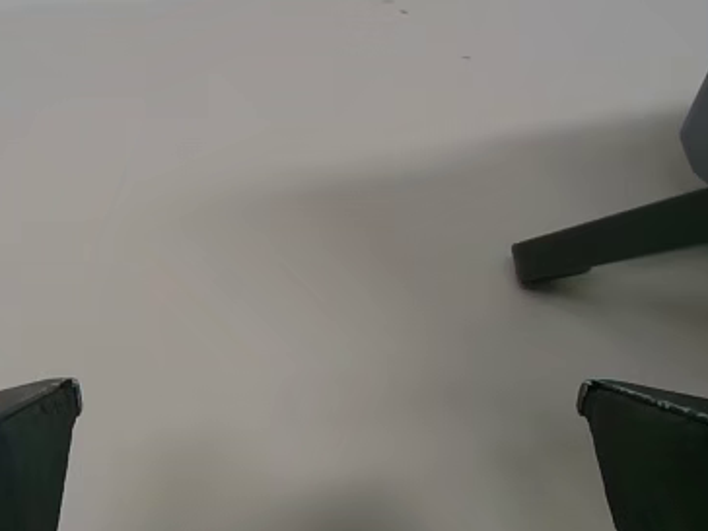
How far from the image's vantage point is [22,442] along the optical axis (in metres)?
0.08

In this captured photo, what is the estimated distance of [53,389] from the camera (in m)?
0.09

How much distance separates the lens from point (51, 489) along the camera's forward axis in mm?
84

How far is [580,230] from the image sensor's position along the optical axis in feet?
0.58

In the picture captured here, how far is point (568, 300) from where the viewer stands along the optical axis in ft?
0.61

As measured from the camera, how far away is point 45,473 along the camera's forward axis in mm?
83

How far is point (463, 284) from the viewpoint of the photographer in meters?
0.19

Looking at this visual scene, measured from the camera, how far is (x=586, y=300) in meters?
0.19
